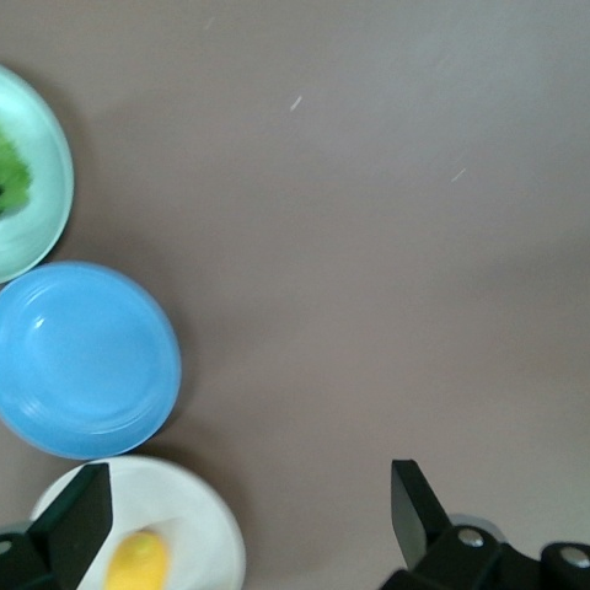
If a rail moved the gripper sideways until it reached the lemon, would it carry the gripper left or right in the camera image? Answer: left
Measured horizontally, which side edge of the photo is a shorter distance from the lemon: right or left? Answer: left
